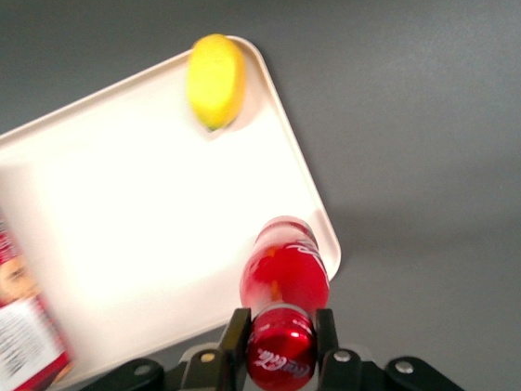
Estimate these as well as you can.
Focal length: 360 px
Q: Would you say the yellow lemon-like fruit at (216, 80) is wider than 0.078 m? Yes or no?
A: No.
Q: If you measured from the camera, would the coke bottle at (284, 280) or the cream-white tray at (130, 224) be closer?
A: The coke bottle.
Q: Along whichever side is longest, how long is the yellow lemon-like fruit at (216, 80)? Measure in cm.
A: 8.1 cm.
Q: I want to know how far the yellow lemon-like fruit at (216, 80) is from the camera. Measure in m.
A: 0.300 m.
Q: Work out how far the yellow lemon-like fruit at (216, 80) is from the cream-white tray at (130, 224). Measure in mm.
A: 165 mm.
